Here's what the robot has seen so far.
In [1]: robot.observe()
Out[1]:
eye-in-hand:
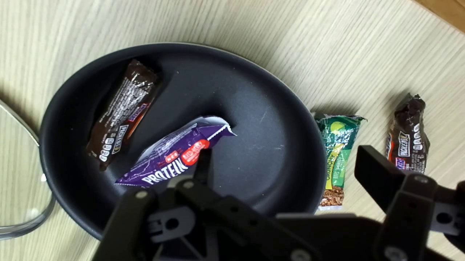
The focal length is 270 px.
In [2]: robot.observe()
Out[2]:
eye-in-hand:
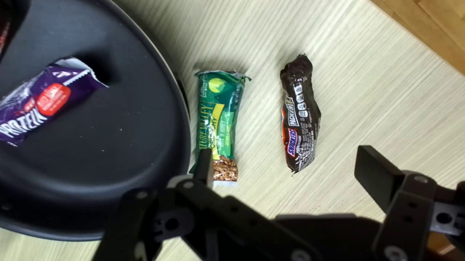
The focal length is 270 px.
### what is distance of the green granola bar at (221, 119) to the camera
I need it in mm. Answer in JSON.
{"answer_mm": 255}

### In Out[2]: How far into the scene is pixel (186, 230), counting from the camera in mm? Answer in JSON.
{"answer_mm": 118}

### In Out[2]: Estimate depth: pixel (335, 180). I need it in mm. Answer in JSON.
{"answer_mm": 324}

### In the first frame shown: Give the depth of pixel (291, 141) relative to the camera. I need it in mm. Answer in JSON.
{"answer_mm": 302}

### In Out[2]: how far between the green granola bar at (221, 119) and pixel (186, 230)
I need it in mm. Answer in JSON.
{"answer_mm": 148}

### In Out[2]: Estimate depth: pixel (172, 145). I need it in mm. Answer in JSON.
{"answer_mm": 294}

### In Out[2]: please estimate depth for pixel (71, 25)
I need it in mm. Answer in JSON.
{"answer_mm": 244}

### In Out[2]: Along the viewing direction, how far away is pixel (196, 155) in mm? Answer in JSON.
{"answer_mm": 284}

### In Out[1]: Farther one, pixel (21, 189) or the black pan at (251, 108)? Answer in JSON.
{"answer": "pixel (21, 189)"}

